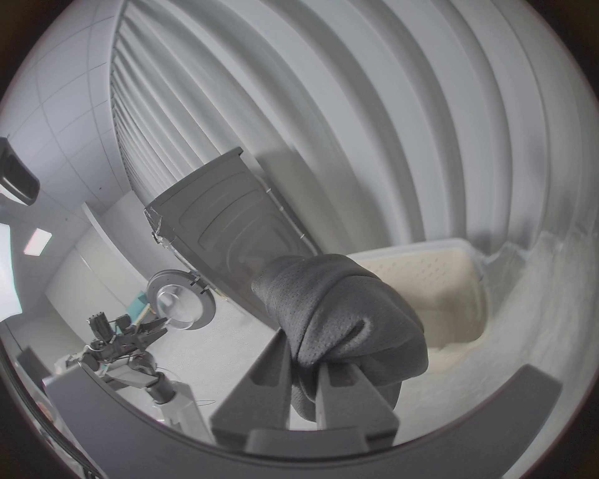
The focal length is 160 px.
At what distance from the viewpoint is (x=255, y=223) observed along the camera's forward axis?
0.577m

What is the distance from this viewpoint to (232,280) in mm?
494

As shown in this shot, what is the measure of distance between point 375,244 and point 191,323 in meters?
1.165

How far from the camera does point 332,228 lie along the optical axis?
0.857 m

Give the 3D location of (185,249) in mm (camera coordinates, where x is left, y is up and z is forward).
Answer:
(328, -28, 405)

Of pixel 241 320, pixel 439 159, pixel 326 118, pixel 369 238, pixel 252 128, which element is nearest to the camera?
pixel 439 159

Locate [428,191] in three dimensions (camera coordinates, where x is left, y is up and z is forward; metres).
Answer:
(-0.447, 0.169, 0.462)

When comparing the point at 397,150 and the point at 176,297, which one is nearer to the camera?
the point at 397,150

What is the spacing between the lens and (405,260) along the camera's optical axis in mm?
400

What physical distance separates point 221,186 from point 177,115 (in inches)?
30.97

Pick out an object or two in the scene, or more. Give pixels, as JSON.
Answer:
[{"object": "garment", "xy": [336, 312]}]

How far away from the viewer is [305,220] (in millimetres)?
811

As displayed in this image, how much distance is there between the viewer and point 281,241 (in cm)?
64.7

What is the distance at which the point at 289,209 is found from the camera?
78.5 cm

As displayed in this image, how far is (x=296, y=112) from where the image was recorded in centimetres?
48.9

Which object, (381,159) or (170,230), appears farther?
(381,159)

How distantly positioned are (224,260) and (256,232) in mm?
153

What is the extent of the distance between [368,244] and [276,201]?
18.89 inches
